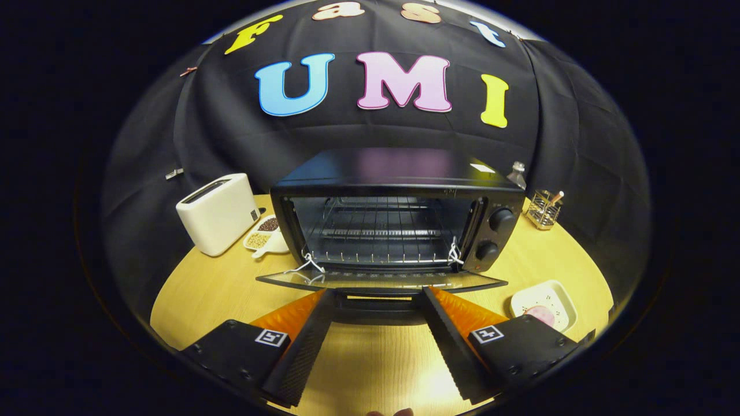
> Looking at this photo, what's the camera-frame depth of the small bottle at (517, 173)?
It's 13.2 inches away.
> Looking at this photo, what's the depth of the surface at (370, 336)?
It's 7.3 inches away.
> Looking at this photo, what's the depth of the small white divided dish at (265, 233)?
It's 15.0 inches away.
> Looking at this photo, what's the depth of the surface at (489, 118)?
It's 23.7 inches away.
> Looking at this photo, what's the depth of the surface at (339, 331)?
It's 7.5 inches away.
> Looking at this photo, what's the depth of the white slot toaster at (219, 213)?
It's 12.5 inches away.
